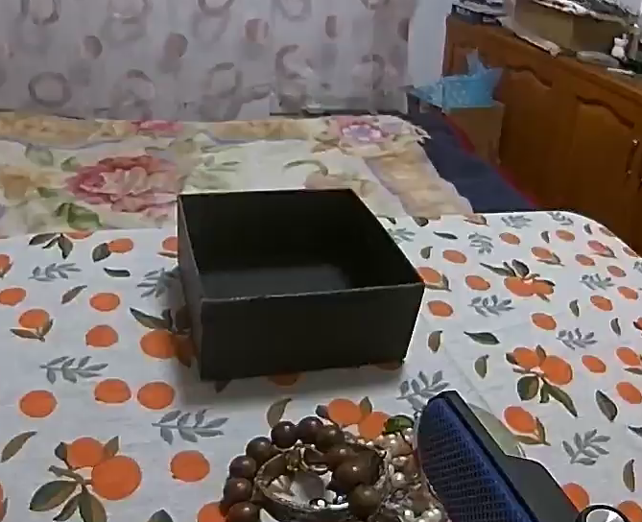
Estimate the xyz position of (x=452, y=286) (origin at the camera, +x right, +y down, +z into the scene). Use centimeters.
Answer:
(10.1, 2.0, 44.6)

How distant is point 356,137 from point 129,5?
3.411 feet

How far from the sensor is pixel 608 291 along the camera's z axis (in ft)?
1.527

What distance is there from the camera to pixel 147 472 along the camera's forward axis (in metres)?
0.265

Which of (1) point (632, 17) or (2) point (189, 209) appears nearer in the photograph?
(2) point (189, 209)

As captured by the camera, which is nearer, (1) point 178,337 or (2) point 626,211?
(1) point 178,337

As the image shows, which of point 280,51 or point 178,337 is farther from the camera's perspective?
point 280,51

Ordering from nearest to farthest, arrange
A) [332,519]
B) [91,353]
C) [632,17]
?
[332,519]
[91,353]
[632,17]

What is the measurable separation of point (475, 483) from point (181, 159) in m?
1.282

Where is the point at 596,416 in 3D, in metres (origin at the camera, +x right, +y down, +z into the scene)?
(0.178, 0.096, 0.336)

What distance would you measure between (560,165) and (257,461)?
1782mm

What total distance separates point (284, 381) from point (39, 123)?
4.228 ft

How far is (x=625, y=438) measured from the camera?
32.2 centimetres

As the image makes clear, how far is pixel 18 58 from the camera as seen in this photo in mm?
1844

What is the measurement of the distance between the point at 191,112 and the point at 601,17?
1.548 meters

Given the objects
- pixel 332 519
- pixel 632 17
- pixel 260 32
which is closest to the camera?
pixel 332 519

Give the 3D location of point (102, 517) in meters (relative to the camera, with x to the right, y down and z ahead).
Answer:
(-0.094, 0.119, 0.237)

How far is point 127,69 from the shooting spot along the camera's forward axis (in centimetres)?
201.4

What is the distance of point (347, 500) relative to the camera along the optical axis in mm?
236

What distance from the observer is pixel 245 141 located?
1.434 m

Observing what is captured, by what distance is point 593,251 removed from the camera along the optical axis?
52.4cm

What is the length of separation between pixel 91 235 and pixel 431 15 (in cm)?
220.8

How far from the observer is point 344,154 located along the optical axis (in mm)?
1424
